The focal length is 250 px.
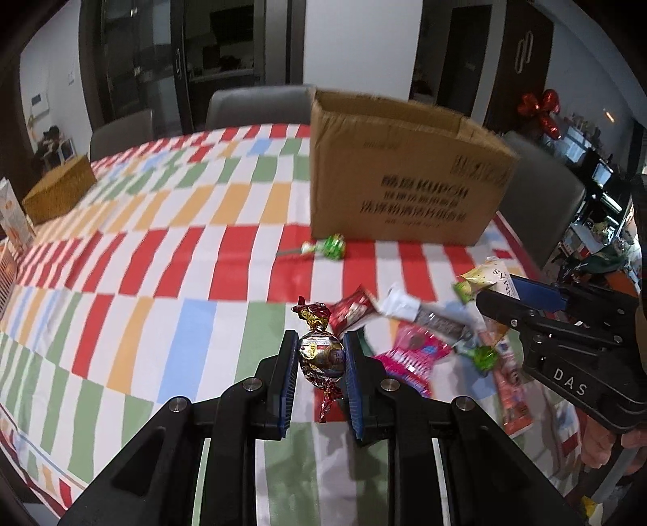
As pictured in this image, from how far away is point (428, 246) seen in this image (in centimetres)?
29.4

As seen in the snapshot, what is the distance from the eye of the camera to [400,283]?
255 millimetres

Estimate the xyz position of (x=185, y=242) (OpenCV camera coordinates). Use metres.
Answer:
(-0.171, -0.042, 0.281)

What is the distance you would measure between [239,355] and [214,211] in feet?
0.71

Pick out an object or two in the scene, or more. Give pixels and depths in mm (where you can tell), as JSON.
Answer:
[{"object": "foil-wrapped round candy", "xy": [322, 358], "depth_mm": 103}, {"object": "green lollipop", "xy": [330, 249], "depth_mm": 258}, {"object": "open cardboard box", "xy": [404, 178], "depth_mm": 219}, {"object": "woven basket", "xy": [59, 194]}, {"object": "pink packet", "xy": [413, 354], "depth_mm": 172}]

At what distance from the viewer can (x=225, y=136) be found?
530 mm

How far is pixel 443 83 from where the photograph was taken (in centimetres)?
223.0

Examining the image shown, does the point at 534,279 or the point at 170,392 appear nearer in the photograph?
the point at 170,392

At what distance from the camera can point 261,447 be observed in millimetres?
149

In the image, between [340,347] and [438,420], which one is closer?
[438,420]

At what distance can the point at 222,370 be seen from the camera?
0.19 m

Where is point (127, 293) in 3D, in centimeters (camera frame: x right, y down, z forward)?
(-22.5, 2.1, 22.6)

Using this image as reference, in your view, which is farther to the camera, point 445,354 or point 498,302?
point 445,354

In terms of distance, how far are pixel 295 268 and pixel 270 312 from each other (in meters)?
0.06

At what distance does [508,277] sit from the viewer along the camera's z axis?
13.7cm

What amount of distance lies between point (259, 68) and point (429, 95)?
257.9 centimetres

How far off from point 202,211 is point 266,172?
13.5 centimetres

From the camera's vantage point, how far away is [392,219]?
0.26 metres
